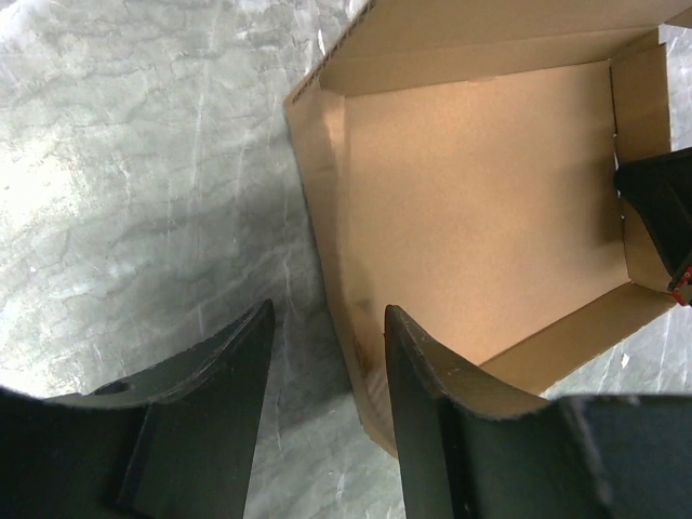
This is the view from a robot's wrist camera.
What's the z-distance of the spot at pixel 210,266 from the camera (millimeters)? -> The depth is 143 millimeters.
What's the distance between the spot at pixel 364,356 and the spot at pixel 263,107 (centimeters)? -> Looks like 10.1 centimeters.
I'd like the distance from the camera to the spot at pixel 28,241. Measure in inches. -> About 4.7 inches.
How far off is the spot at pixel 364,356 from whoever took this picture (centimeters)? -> Approximately 17.0 centimeters.
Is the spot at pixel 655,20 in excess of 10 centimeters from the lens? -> Yes
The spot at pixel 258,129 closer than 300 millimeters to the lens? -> Yes
